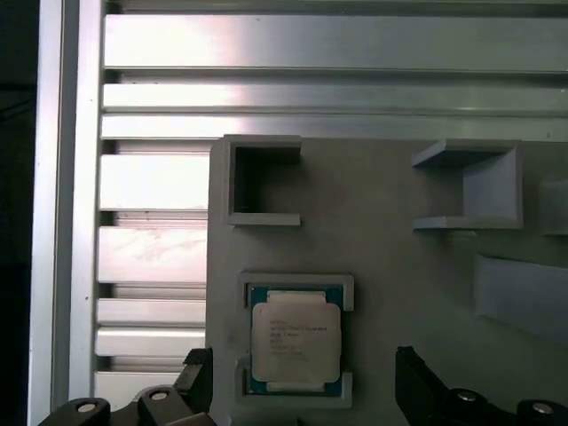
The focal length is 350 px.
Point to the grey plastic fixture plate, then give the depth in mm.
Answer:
[390,257], 185 mm

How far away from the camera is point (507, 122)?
194 millimetres

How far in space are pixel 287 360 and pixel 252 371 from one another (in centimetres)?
1.8

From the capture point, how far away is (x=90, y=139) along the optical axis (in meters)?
0.196

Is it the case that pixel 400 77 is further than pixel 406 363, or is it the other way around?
pixel 400 77

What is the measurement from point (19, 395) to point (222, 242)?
4.018 ft

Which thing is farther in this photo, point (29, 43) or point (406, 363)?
point (29, 43)

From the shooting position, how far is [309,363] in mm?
169

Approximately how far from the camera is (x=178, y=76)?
198mm

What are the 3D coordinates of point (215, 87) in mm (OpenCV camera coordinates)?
(-38, -73, 197)

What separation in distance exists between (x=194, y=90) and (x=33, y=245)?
12.4 centimetres

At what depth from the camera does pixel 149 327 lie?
0.193 meters

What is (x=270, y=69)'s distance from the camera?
0.197m

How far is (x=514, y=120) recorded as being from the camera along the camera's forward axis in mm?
194

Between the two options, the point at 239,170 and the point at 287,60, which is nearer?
the point at 239,170

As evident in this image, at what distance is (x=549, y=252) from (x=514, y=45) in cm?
11.6

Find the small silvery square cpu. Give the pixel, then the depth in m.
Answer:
(293,341), 0.169 m

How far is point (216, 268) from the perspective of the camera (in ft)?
0.607

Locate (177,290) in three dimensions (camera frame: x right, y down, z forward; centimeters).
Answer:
(-5.7, 4.1, 19.4)
